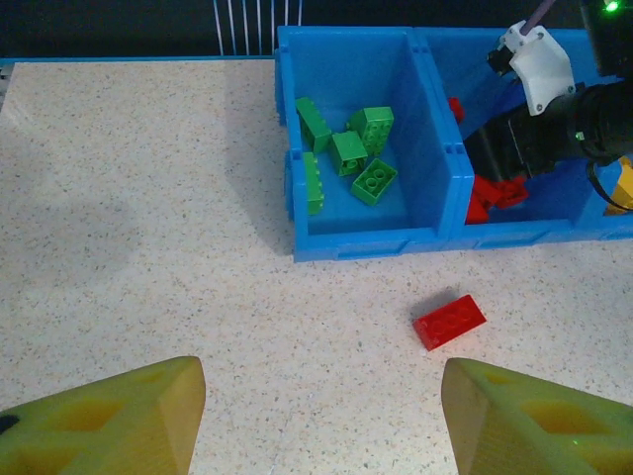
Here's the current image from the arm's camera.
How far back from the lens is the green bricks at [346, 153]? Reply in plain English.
Looks like 43.8 cm.
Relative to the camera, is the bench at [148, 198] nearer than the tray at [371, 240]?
no
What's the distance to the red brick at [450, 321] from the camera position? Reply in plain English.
I'd say 37.8 cm.
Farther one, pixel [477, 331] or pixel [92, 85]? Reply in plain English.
Pixel [92, 85].
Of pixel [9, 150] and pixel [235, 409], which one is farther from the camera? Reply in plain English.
Pixel [9, 150] sits farther back.
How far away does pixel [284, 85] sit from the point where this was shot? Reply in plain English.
About 37.2 cm from the camera.
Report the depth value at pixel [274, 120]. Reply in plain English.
Approximately 49.6 cm.
